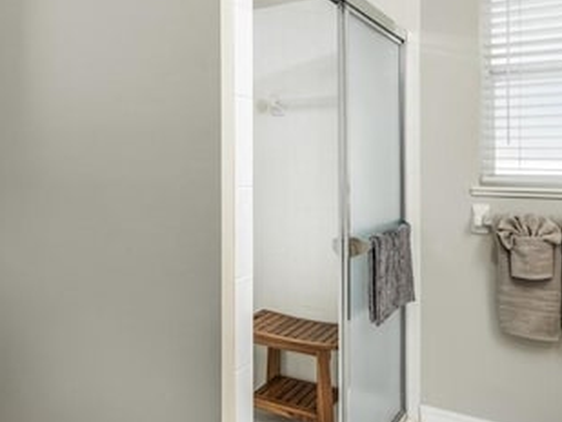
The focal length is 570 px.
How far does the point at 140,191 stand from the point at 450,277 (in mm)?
1855

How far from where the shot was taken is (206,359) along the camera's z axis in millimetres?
1253

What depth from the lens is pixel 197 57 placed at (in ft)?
3.95

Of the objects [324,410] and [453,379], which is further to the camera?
[453,379]

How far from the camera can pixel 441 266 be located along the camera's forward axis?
278cm

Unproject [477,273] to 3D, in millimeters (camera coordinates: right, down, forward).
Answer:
(868, 270, 2707)

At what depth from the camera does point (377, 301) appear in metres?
2.30

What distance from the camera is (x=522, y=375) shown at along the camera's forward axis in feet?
8.75

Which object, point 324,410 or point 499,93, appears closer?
point 324,410

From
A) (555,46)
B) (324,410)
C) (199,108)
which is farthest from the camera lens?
(555,46)

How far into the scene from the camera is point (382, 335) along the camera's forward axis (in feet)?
8.34

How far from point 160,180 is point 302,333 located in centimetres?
81

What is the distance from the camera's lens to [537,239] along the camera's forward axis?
2.48 metres

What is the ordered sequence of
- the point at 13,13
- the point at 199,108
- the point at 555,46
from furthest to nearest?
the point at 555,46 > the point at 13,13 > the point at 199,108

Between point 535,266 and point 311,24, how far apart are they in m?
1.39

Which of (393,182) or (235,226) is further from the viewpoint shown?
(393,182)

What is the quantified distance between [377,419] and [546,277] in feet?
2.96

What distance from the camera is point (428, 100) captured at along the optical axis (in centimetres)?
272

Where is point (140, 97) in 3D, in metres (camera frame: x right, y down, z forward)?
(-0.33, -0.26, 1.28)

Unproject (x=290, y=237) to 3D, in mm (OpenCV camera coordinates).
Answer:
(21, 75, 1756)

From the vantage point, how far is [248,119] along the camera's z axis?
1.27 m

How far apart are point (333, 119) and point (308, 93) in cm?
20

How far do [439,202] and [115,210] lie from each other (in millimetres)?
1801
